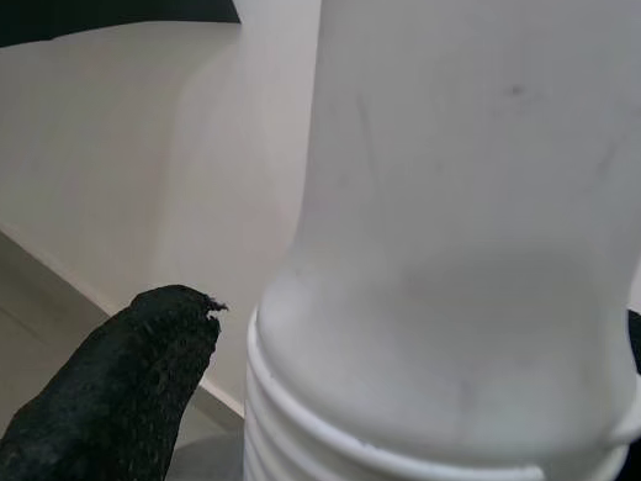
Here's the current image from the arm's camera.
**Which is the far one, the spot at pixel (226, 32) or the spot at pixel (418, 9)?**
The spot at pixel (226, 32).

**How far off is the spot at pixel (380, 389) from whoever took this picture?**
Approx. 0.058 m.

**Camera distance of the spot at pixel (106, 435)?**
Approx. 0.060 m.

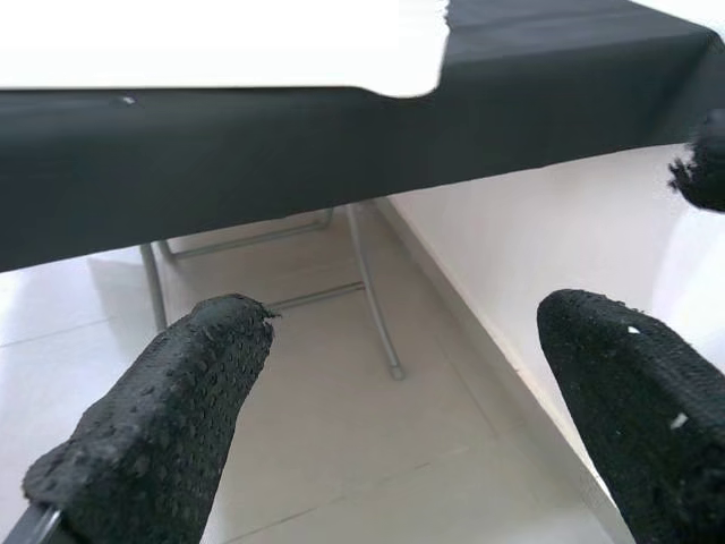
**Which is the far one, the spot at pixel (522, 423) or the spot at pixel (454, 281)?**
The spot at pixel (454, 281).

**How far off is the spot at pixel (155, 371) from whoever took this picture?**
Approx. 0.065 m.

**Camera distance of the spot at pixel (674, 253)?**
Approx. 0.483 m.

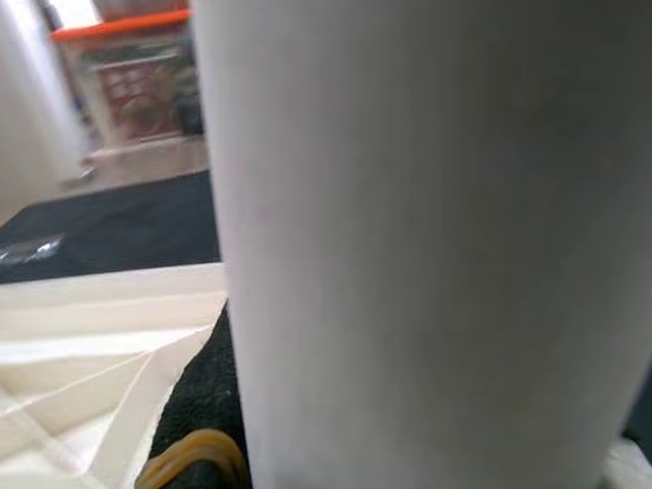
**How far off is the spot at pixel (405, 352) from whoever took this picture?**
Approx. 0.050 m.

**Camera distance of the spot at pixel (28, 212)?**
Approx. 0.620 m.

